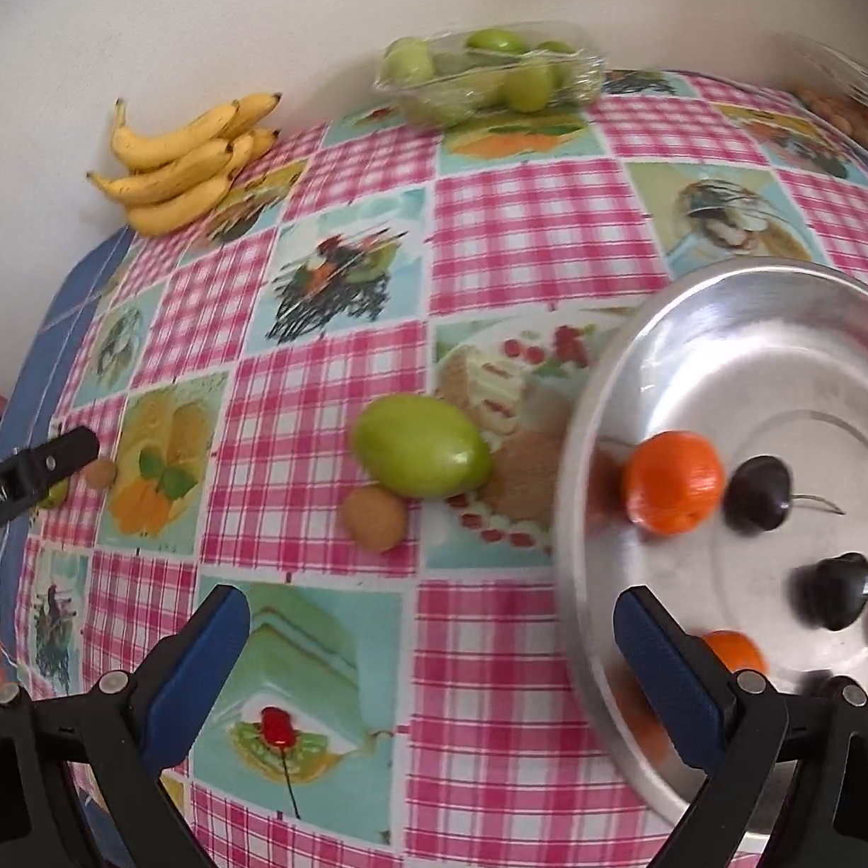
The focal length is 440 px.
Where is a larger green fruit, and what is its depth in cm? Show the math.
Pixel: (416, 443)
Opposite edges: (351, 446), (487, 446)
Span in pixels = 487 - 351 = 136 px
Physical span ~ 5.2 cm
Depth = focal length * physical span / span in pixels = 440 * 5.2 / 136 = 16.8 cm
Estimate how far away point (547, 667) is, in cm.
14.5
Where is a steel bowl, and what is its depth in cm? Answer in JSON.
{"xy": [794, 363], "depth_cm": 14.5}
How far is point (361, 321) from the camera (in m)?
0.227
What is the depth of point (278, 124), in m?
0.357
